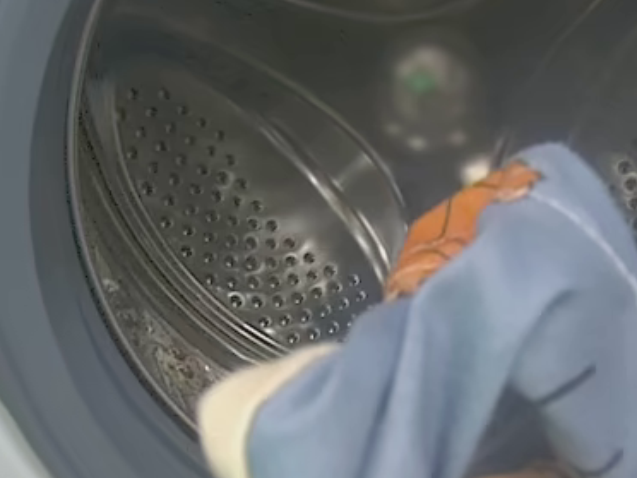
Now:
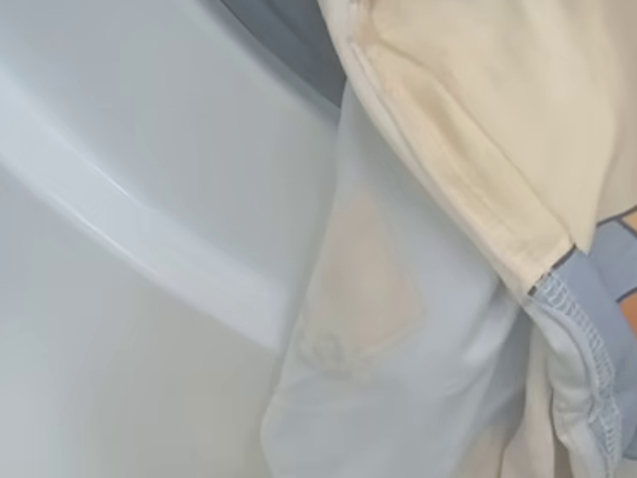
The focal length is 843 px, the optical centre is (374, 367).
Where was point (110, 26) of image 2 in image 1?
out of view
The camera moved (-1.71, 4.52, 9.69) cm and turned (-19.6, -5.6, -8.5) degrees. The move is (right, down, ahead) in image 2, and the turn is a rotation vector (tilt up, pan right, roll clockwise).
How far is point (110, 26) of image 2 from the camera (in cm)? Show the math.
Same point in image 1: out of view, so can't triangulate
Depth by eye: about 21.2 cm
